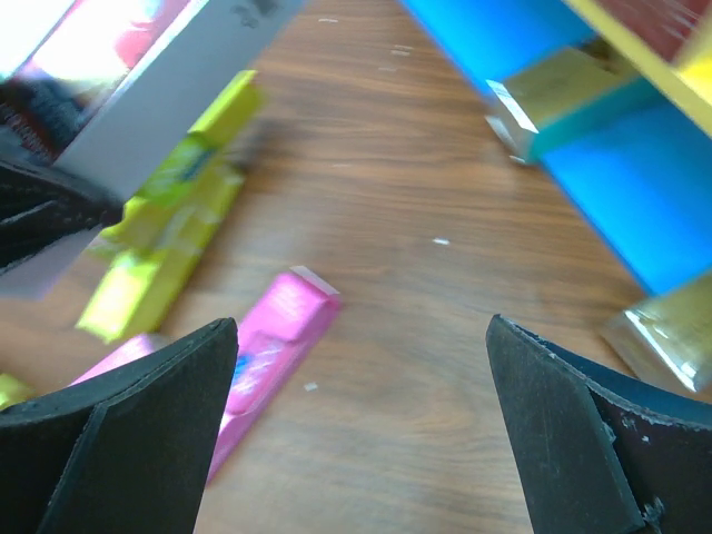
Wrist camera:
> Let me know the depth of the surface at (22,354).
36.6 cm
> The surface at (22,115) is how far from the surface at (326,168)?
21.7 cm
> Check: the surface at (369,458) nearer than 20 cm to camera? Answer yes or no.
no
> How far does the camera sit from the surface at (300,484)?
29.2 cm
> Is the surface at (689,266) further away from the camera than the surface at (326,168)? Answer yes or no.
no
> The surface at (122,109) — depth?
17.3 cm
